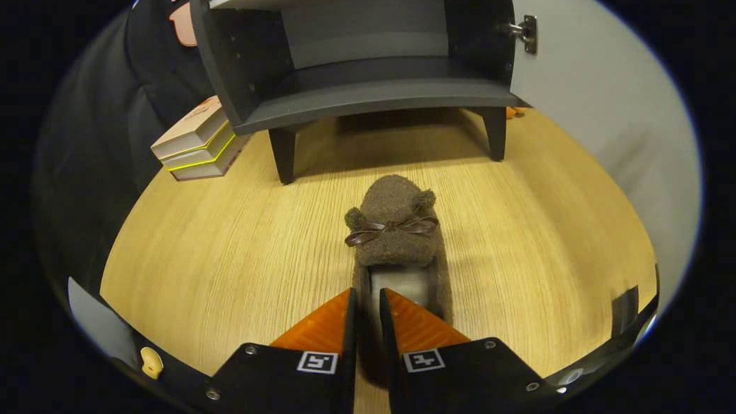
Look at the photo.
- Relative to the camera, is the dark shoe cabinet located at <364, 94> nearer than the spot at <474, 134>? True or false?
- true
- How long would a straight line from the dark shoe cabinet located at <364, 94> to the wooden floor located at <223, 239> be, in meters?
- Just about 0.261 meters.
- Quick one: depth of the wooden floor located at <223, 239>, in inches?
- I'd say 9.8 inches.
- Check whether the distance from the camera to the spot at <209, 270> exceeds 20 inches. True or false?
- false
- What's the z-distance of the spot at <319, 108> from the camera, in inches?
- Somewhere near 8.4 inches.
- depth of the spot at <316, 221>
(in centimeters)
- Approximately 25.0 centimeters.
